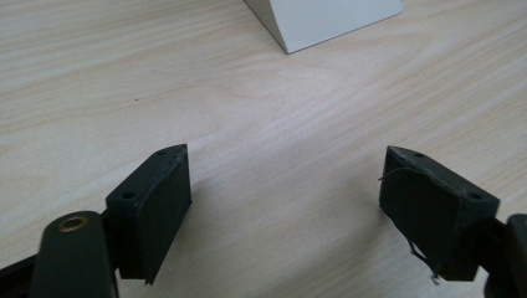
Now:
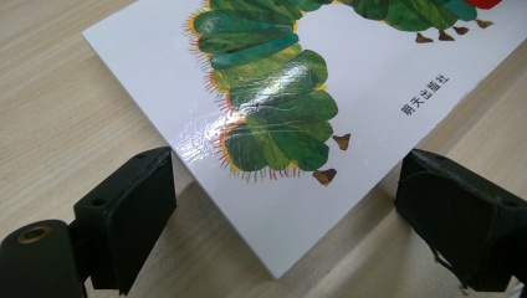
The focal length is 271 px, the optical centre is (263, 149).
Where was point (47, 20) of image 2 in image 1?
[501, 28]
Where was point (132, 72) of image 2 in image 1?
out of view
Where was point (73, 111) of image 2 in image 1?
out of view
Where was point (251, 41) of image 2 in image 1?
out of view
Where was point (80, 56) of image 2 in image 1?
out of view
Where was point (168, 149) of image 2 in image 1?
on the gripper
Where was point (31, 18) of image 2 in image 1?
[484, 22]
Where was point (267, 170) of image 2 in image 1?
out of view
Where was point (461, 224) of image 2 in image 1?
on the gripper
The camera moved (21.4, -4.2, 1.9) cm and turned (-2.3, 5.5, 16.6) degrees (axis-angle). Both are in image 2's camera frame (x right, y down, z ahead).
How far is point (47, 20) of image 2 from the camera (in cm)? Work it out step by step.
Same point in image 1: (501, 28)
Lens distortion: small
Without the rotation = (501, 28) rotated by (2.3, -5.5, -16.6) degrees = (421, -33)
Parallax in x = 421 - 47 = 374 px
Pixels from centre = 421 - 263 = 158 px
Depth = (focal length × move right - pixels from centre × move ahead) / parallax = (271 × 21.4 - 158 × 1.9) / 374 = (5799.4 - 300.2) / 374 = 5499.2 / 374 = 14.7 cm
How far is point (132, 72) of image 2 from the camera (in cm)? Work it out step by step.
Same point in image 1: out of view, so can't triangulate
Depth by eye ≈ 9.8 cm
